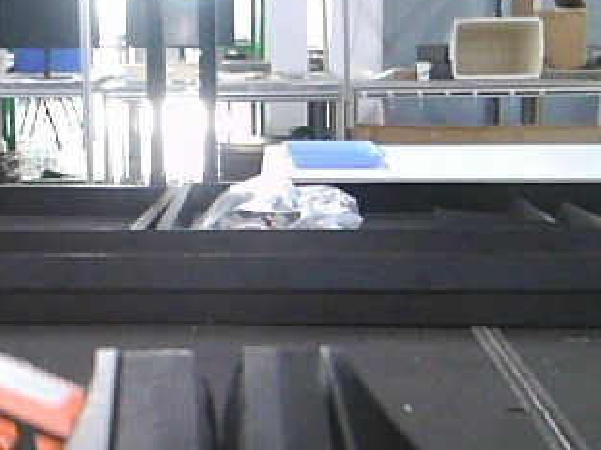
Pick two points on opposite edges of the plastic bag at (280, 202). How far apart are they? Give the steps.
Real size ≈ 27.7 cm
Edge pixels: (211, 202), (356, 202)
Size in pixels = 356 - 211 = 145 px
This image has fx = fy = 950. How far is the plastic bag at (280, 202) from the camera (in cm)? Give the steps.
Distance = focal length * real size / size in pixels = 950 * 27.7 / 145 = 181.5 cm
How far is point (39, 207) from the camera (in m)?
1.988
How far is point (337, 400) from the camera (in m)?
0.098
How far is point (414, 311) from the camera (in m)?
1.007
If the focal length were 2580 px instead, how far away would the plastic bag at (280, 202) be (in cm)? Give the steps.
Distance = focal length * real size / size in pixels = 2580 * 27.7 / 145 = 492.9 cm
